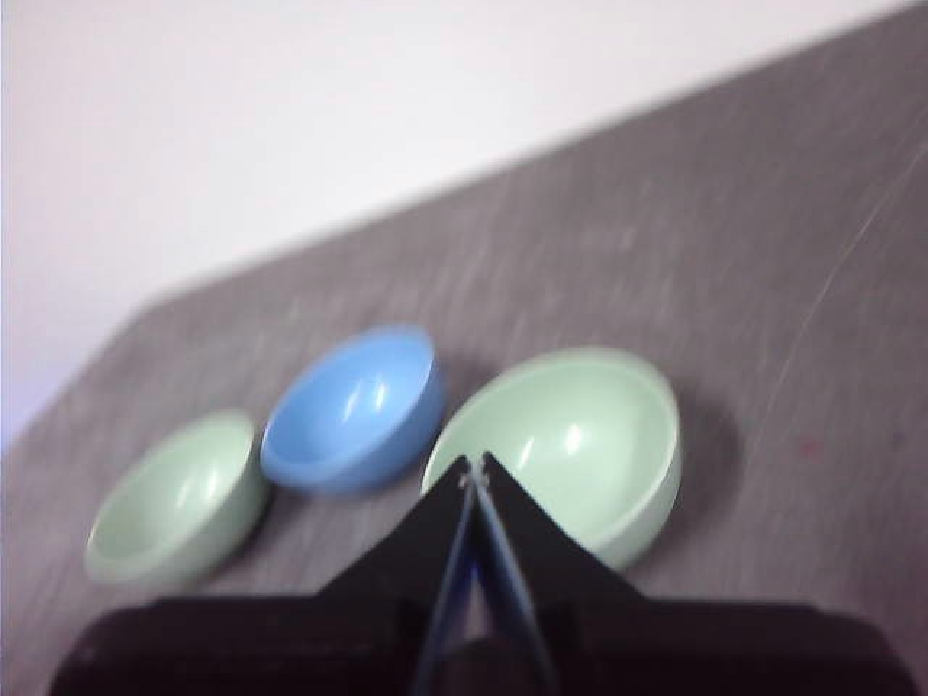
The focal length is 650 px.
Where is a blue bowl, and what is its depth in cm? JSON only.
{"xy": [357, 409], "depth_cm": 50.9}
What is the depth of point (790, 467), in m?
0.315
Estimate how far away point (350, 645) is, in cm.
5.4
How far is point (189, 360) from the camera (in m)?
0.784
